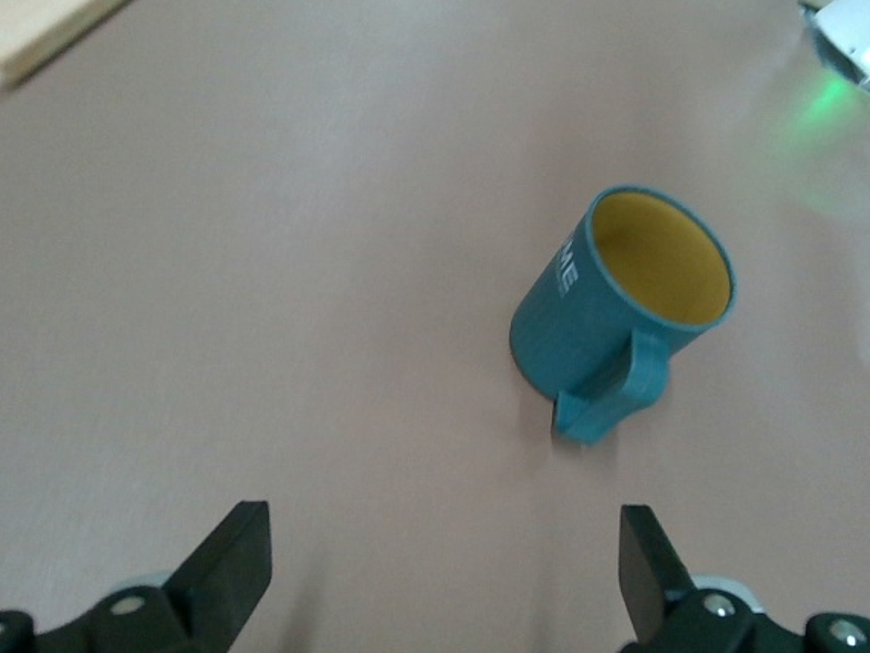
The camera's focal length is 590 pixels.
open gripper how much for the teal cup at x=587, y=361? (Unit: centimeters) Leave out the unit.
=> 7
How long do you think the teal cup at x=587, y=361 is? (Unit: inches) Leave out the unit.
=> 5
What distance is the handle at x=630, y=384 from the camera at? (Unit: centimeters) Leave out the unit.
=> 24
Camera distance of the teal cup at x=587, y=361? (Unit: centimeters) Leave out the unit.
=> 27
